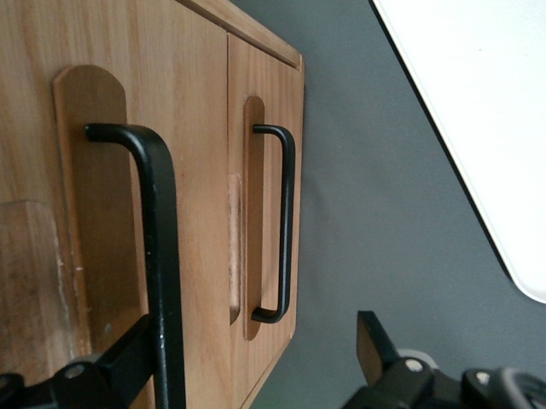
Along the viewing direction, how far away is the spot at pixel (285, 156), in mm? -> 258 millimeters
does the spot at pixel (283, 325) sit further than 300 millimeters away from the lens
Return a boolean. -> true
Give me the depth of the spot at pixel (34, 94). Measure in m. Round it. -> 0.11 meters
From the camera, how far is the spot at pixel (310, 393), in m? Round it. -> 0.46 meters
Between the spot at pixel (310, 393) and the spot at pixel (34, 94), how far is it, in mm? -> 479 millimeters
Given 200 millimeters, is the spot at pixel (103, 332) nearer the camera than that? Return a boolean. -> true
